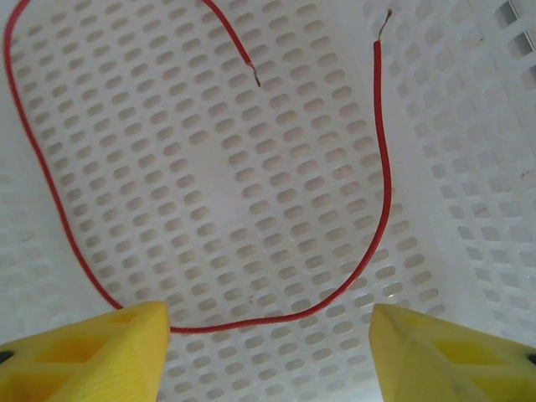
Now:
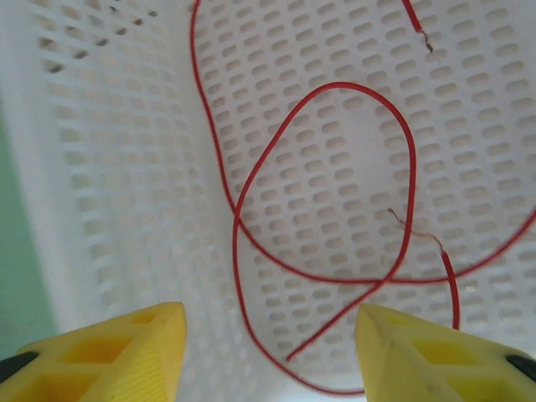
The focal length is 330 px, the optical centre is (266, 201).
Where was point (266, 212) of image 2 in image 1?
[124, 265]
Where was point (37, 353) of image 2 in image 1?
on the gripper
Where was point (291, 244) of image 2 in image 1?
[156, 297]
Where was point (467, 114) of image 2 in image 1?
[310, 140]
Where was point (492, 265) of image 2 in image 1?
[355, 287]
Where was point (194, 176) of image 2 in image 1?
[29, 237]
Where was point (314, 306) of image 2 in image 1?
[190, 361]
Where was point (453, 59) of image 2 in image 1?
[289, 88]
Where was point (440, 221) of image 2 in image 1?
[301, 251]
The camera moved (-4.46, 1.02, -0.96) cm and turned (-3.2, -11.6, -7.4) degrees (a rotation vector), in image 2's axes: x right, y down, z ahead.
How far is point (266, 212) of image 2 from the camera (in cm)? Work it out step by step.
Same point in image 1: (124, 265)
Lens distortion: small
Without the rotation = (124, 265) rotated by (3.2, 11.6, 7.4) degrees = (193, 229)
Parallax in x = 193 - 266 = -73 px
Pixels from centre = 193 - 266 = -73 px
Depth = (focal length * move right - pixels from centre * move ahead) / parallax = (330 * (-4.46) - (-73) * (-0.96)) / (-73) = (-1471.8 - 70.08) / (-73) = -1541.88 / (-73) = 21.1 cm
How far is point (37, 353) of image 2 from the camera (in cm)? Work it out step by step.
Same point in image 1: it moves with the camera, so can't triangulate
Depth by eye ~ 6.4 cm
